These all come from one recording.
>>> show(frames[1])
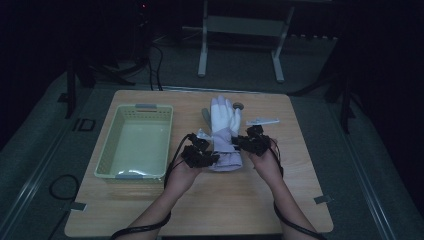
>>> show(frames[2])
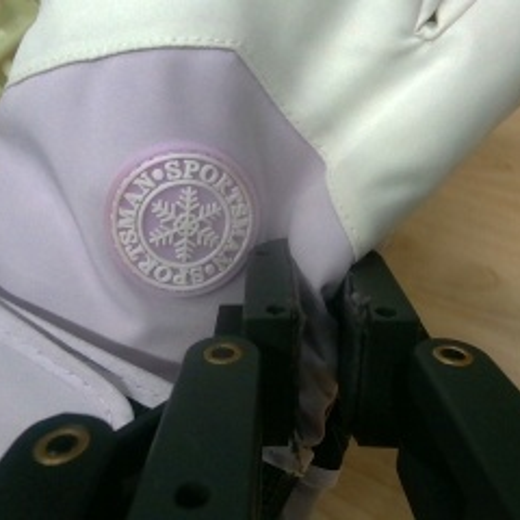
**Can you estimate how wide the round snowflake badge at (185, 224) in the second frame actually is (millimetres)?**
28

